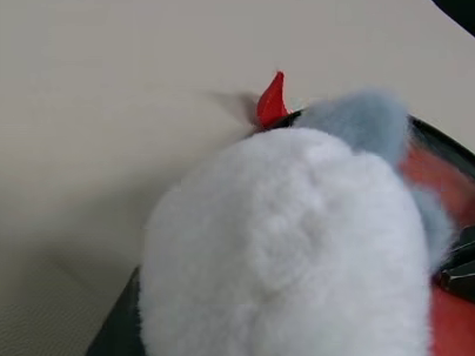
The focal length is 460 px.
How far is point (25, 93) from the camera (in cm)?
14.6
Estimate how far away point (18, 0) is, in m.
0.172
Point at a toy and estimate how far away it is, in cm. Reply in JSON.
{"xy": [295, 304], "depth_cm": 5.6}
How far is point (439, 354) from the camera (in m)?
0.134
